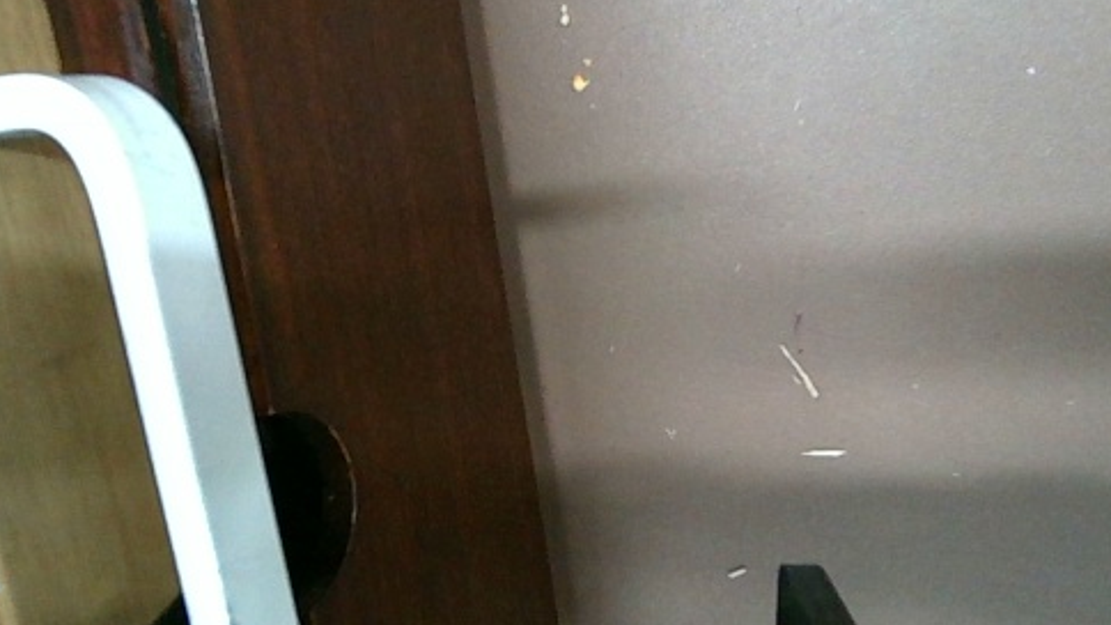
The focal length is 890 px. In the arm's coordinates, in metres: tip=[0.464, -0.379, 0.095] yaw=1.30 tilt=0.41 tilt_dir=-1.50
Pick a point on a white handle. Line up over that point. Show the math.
White handle: pixel (120, 136)
Where the gripper would land: (674, 389)
Error right in the picture ≈ -0.033 m
Error up in the picture ≈ 0.086 m
Picture right, in the arm's axes = (cos(yaw), sin(yaw)) = (cos(1.30), sin(1.30)) = (0.267, 0.964)
Picture up, in the arm's axes = (-sin(yaw), cos(yaw)) = (-0.964, 0.267)
Move = error right * picture right + error up * picture up = -0.033 * (0.267, 0.964) + 0.086 * (-0.964, 0.267) = (-0.092, -0.009) m
Goal = tip + move = (0.464, -0.379) + (-0.092, -0.009) = (0.372, -0.388) m
Length of the move = sqrt((-0.092)^2 + (-0.009)^2) = 0.092 m
Lined up to begin with (within 0.02 m)? 0.092 >= 0.02, so no
